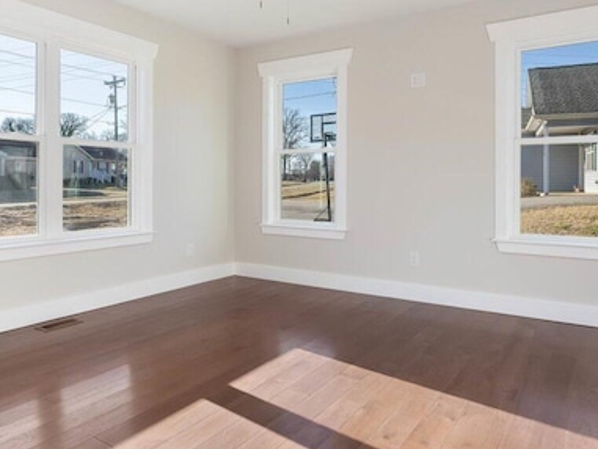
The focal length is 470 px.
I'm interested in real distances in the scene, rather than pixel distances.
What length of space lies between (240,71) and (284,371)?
377 cm

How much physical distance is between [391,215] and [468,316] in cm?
113

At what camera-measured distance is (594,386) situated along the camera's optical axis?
272 cm

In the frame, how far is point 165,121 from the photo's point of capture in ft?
15.1

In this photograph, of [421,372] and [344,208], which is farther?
[344,208]

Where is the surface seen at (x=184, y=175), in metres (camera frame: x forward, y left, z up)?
(4.89, 1.22, 0.53)

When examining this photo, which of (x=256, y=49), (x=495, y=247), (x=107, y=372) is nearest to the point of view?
(x=107, y=372)

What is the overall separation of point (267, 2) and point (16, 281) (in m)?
3.06

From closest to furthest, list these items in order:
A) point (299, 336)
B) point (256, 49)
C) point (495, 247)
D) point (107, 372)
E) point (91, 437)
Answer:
1. point (91, 437)
2. point (107, 372)
3. point (299, 336)
4. point (495, 247)
5. point (256, 49)

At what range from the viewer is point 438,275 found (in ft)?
14.4

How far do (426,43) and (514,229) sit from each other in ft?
6.03

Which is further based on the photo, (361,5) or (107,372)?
(361,5)

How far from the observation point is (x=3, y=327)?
11.2ft

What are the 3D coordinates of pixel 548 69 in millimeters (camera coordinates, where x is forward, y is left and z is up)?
(3905, -2050, 1287)

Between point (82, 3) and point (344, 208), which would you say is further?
point (344, 208)

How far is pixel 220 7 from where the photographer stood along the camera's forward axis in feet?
13.4

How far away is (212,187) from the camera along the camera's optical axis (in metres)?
5.28

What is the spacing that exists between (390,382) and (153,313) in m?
2.15

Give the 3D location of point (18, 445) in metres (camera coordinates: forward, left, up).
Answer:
(2.02, 1.20, -0.93)

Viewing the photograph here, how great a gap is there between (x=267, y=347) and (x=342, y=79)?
9.30ft

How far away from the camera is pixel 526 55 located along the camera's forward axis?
3963mm

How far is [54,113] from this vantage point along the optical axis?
366 centimetres

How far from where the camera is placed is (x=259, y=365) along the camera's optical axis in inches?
116
